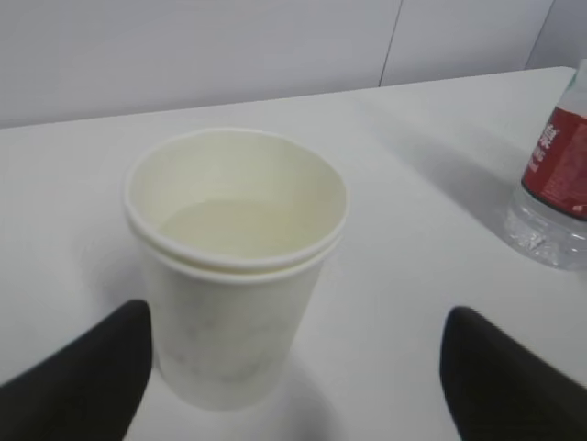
Q: Could you tell me the side and height adjustment to line the gripper up with the cup at <234, 277> in inches?
A: 0.7 inches to the left / 0.5 inches up.
